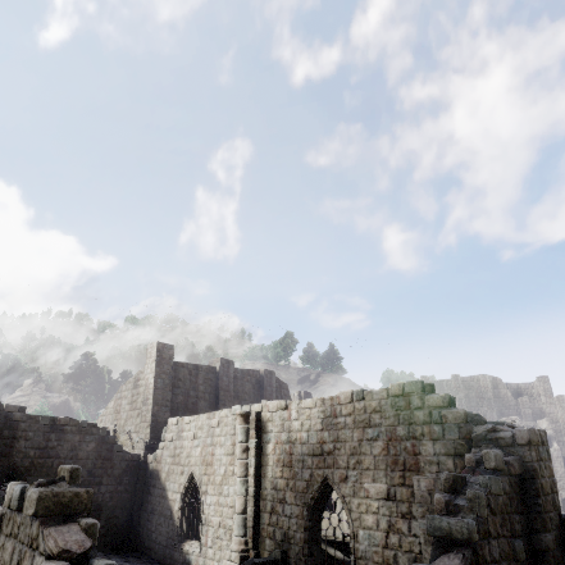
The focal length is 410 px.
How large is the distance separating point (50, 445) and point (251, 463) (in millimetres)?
11350

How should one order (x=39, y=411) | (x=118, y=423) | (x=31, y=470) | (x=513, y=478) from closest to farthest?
(x=513, y=478) < (x=31, y=470) < (x=118, y=423) < (x=39, y=411)

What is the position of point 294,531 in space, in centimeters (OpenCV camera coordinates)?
(38, 880, 1360)

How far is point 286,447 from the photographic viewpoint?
15089mm

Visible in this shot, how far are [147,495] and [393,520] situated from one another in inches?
597

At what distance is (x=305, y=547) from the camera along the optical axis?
42.7 feet

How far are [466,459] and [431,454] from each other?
2.01 meters

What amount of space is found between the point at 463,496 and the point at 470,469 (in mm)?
1141

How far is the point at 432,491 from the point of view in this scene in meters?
10.9

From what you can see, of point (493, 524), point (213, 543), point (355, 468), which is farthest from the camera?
point (213, 543)

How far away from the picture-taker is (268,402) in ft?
53.6

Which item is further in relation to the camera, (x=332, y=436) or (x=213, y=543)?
(x=213, y=543)

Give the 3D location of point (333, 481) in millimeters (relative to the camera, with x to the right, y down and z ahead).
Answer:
(1663, 6682, 13114)

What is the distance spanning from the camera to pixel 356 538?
11857mm

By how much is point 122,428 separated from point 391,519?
20.5 m

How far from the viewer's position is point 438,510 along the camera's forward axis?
8.03 meters

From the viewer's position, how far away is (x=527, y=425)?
59841 mm

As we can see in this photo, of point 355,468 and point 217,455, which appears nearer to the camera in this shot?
point 355,468

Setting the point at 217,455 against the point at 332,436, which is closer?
the point at 332,436

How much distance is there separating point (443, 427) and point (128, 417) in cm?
2135

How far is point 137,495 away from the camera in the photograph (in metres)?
21.3

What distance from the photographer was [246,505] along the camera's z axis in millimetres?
15090

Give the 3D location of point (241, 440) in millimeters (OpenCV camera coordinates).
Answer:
(-1702, 6573, 16080)
